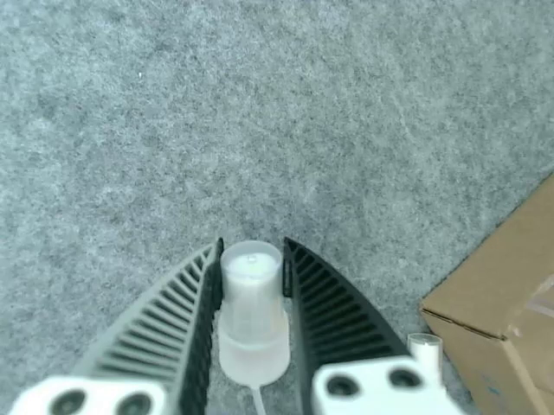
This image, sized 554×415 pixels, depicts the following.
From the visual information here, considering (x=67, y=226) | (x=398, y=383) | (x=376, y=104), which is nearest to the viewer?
(x=398, y=383)

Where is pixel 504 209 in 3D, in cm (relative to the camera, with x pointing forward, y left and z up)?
(26.3, -15.3, 0.0)

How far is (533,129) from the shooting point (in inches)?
10.91

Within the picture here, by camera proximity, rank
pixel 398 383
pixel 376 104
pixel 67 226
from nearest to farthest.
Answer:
pixel 398 383 < pixel 67 226 < pixel 376 104

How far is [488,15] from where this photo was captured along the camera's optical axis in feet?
0.894

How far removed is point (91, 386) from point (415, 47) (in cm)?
25.1

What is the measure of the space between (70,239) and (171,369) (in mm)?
123

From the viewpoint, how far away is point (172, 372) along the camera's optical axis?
8.4 cm

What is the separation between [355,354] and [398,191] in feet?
0.523

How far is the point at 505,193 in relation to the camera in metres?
0.266

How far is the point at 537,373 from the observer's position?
249mm

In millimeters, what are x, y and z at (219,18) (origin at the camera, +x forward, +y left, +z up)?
(209, 30, 102)

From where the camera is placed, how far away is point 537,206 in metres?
0.261

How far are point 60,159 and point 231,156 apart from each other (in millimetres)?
80

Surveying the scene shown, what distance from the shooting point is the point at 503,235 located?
25.9cm

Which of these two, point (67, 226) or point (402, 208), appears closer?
point (67, 226)

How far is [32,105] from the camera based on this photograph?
18.0 centimetres

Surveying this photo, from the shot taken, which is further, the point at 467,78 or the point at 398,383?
the point at 467,78

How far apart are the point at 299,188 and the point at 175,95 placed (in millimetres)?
80

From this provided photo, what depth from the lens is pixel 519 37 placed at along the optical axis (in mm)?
281

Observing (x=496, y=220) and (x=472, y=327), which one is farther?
(x=496, y=220)

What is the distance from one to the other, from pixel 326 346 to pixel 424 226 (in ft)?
0.542

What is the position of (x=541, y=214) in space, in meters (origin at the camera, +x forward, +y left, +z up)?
(0.251, -0.171, -0.003)
